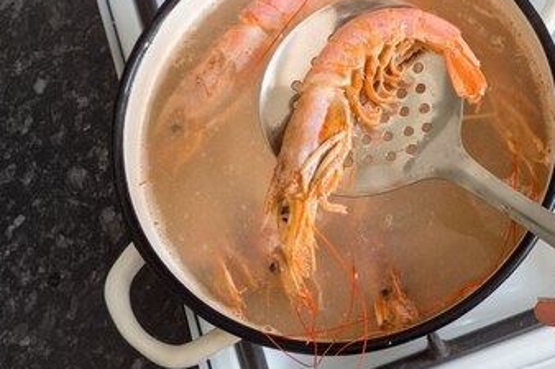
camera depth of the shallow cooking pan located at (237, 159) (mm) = 792
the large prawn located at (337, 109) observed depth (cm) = 76
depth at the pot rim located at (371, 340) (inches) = 28
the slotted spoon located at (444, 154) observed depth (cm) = 77
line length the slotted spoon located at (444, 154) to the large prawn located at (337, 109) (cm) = 6
